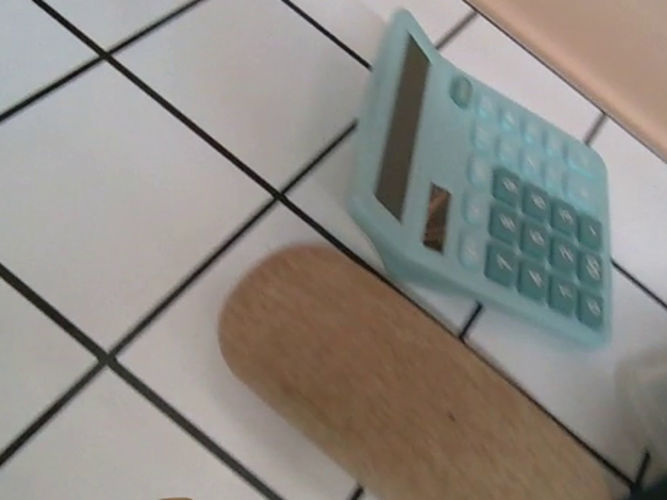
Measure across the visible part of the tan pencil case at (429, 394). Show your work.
Actual span ≈ 6.2 cm
Edges: (358, 481), (470, 346)
Apparent span = √((470 − 358)² + (481 − 346)²) = 175 px
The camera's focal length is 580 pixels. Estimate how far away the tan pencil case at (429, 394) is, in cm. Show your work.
Depth = focal length × actual span ÷ apparent span = 580 × 6.2 ÷ 175 = 20.5 cm
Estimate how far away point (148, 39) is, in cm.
26.2
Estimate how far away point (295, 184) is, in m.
0.25
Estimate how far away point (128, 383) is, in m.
0.20
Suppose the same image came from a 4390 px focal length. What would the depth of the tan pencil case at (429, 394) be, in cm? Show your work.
Depth = focal length × actual span ÷ apparent span = 4390 × 6.2 ÷ 175 = 155.5 cm
